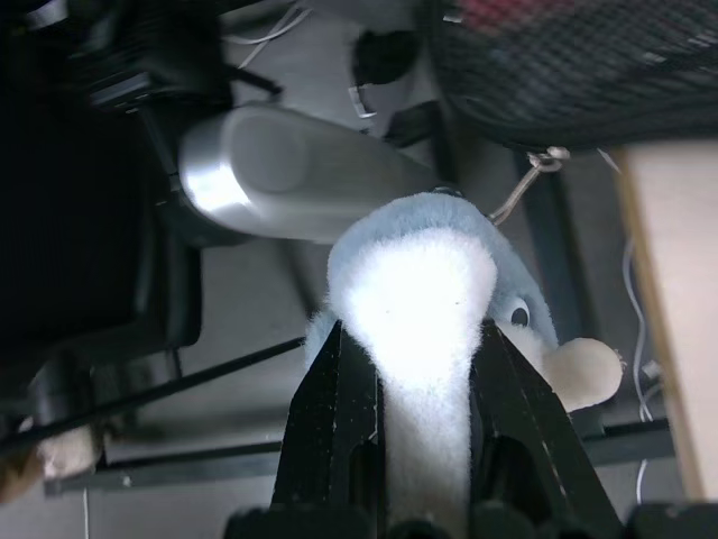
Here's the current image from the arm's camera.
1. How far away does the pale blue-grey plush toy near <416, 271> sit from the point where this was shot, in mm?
74 mm
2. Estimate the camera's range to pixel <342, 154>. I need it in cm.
34.0 cm
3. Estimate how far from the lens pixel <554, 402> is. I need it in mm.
68 mm
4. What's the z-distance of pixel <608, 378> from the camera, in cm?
10.8 cm
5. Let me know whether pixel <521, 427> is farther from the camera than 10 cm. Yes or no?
no
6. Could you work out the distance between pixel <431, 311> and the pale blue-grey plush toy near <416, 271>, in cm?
0.7 cm
